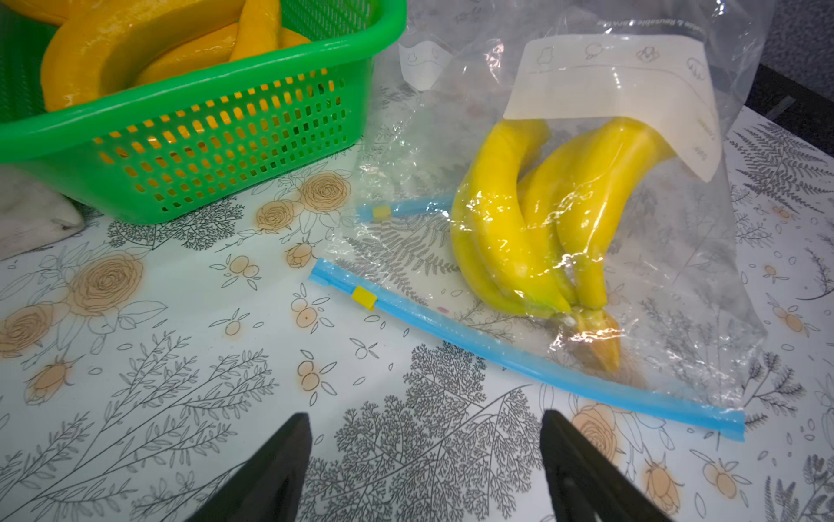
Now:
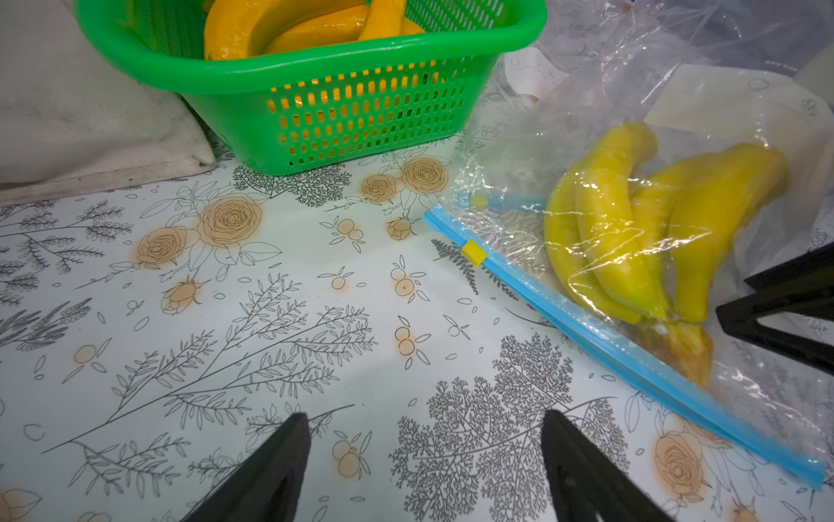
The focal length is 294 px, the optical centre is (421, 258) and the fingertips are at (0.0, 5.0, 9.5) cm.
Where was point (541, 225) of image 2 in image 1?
[448, 223]
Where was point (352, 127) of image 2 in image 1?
[233, 156]
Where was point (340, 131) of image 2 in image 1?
[221, 162]
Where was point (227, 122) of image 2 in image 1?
[70, 181]
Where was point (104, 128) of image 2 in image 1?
out of view
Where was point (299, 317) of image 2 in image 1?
[190, 375]
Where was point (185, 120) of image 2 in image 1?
[32, 183]
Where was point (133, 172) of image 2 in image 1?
out of view
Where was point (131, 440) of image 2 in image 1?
out of view
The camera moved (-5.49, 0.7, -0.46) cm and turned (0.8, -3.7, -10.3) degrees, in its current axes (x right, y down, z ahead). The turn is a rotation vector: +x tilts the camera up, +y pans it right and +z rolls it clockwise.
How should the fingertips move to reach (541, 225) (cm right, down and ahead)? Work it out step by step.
Match in image 1: (448, 223)
Lens distortion: small
Without the rotation = (448, 223) rotated by (-0.8, 3.7, 10.3) degrees = (473, 234)
Disparity in x = 473 − 541 = -68 px
Pixels from centre = 473 − 421 = 52 px
Depth = (focal length × move right − pixels from centre × move ahead) ÷ disparity = (294 × (-5.49) − 52 × (-0.46)) ÷ (-68) = (-1614.06 − (-23.92)) ÷ (-68) = -1590.14 ÷ (-68) = 23.4 cm
Right of the camera = (x − centre x) × depth ÷ focal length = (541 − 421) × 23.4 ÷ 294 = 9.6 cm
Down from the camera = (y − centre y) × depth ÷ focal length = (225 − 258) × 23.4 ÷ 294 = -2.6 cm
From the fingertips = (right, down, depth) − fingertips = (9.6, -2.6, 23.4) − (0.0, 5.0, 9.5) = (9.6, -7.6, 13.9) cm
Would the fingertips close on that exact spot? no
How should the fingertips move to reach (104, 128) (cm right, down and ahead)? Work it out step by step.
Match in image 1: out of view, so can't triangulate
Estimated depth ≈ 17.7 cm
Right of the camera ≈ -19.2 cm
Down from the camera ≈ -7.4 cm
From the fingertips = (right, down, depth) − fingertips = (-19.2, -7.4, 17.7) − (0.0, 5.0, 9.5) = (-19.2, -12.4, 8.2) cm
Would the fingertips close on that exact spot? no
